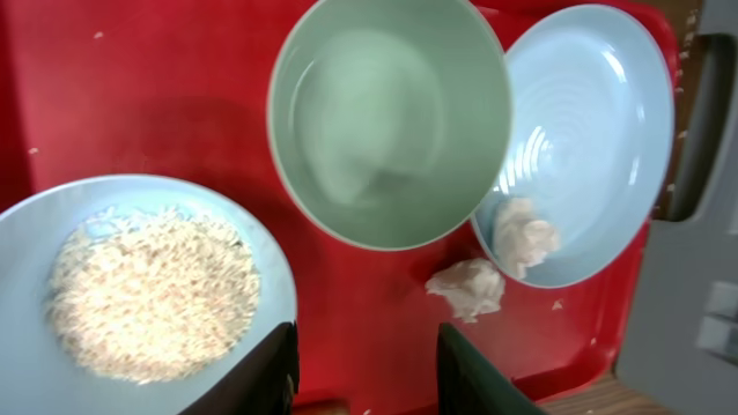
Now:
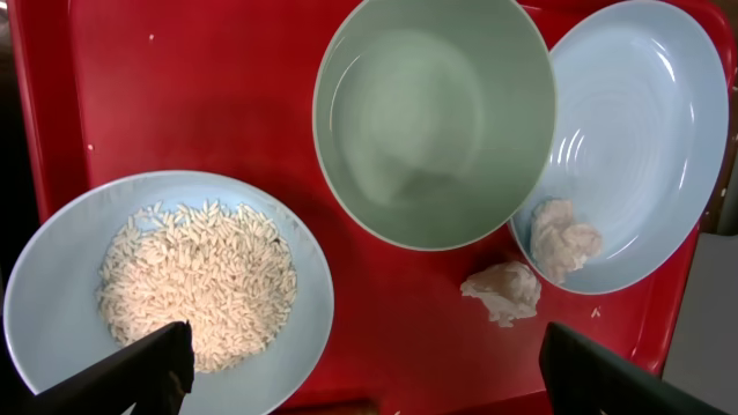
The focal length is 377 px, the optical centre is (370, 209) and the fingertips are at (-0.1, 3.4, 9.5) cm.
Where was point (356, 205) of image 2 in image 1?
[317, 206]
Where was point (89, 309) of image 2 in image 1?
[36, 320]
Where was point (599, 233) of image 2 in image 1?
[557, 229]
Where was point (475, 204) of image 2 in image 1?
[437, 203]
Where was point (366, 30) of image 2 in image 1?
[324, 28]
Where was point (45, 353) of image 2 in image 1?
out of view
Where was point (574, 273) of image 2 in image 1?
[534, 268]
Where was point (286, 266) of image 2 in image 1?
[249, 269]
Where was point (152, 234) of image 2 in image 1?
[105, 240]
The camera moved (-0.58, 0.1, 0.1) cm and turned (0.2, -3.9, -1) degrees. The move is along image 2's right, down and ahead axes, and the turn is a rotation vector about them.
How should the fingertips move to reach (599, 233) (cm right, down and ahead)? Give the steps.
Same point in image 1: (557, 229)
Lens distortion: small, but the shift is too small to rely on once the turn is undone
Estimated depth ≈ 21.3 cm
Right of the camera ≈ 13.1 cm
Down from the camera ≈ 1.4 cm
Offset = (right, down, depth) − fingertips = (13.1, 1.4, 21.3) − (-0.1, 3.4, 9.5) = (13.2, -2.0, 11.8) cm
Between the fingers? no
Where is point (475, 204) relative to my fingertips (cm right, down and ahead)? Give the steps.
Same point in image 1: (437, 203)
Lens distortion: small
Without the rotation = (437, 203) rotated by (-0.2, 3.9, 1) degrees = (464, 206)
Disparity in x = 464 − 475 = -11 px
Pixels from centre = 464 − 370 = 94 px
Depth = (focal length × move right − pixels from centre × move ahead) / disparity = (377 × (-0.58) − 94 × 0.1) / (-11) = (-218.66 − 9.4) / (-11) = -228.06 / (-11) = 20.7 cm
Right of the camera = (x − centre x) × depth / focal length = (475 − 370) × 20.7 / 377 = 5.8 cm
Down from the camera = (y − centre y) × depth / focal length = (204 − 209) × 20.7 / 377 = -0.3 cm
Offset = (right, down, depth) − fingertips = (5.8, -0.3, 20.7) − (-0.1, 3.4, 9.5) = (5.9, -3.7, 11.2) cm
Between the fingers? no
